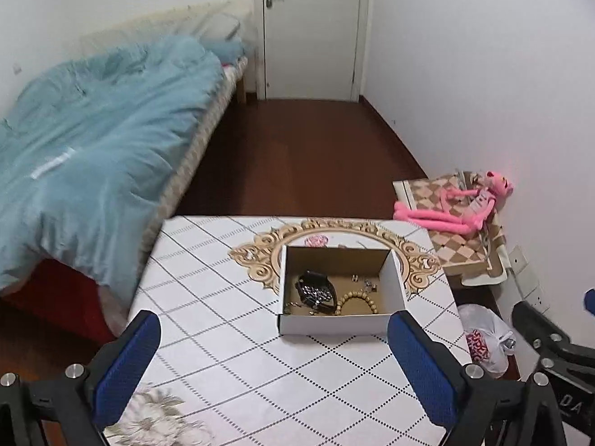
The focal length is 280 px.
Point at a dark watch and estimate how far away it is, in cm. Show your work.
Position in the image: (317, 286)
Endpoints: (303, 303), (332, 283)
Size in the image = √((332 - 303)² + (303 - 283)²) = 35 px
True size ≈ 5.6 cm
Distance from the camera = focal length · true size / size in the image = 280 · 5.6 / 35 = 44.8 cm
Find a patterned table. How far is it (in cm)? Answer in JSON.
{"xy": [271, 376], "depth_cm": 34.7}
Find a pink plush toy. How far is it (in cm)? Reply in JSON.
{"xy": [470, 220], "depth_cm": 74.4}
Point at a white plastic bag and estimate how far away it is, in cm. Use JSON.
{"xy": [482, 338], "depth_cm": 59.8}
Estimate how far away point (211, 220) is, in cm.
56.5
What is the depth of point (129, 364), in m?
0.080
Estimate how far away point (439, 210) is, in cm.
90.7
